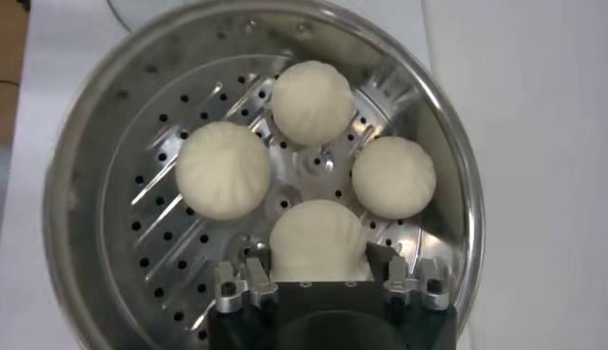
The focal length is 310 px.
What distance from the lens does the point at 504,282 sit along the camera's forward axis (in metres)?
0.482

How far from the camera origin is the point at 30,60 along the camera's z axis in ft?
1.210

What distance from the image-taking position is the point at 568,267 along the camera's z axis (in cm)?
53.4

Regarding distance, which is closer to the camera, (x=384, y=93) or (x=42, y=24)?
(x=384, y=93)

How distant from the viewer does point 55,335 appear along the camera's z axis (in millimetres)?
324

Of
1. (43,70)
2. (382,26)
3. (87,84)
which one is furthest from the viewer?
(382,26)

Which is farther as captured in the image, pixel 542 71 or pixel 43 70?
pixel 542 71

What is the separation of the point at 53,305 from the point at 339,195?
324 millimetres

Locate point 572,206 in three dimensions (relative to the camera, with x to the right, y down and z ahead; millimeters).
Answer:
(462, 45, 538)

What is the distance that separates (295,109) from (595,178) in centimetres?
58.4

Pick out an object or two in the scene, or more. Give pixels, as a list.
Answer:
- smooth cream-white steamed bun (318, 243)

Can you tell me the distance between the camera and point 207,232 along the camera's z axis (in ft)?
0.820

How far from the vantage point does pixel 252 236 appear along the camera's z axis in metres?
0.260

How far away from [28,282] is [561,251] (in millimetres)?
763

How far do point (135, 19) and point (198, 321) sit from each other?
0.399 m

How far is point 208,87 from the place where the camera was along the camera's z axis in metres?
0.276

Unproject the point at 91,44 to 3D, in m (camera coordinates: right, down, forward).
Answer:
(-0.273, -0.173, 0.393)

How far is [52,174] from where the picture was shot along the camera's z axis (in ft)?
0.546
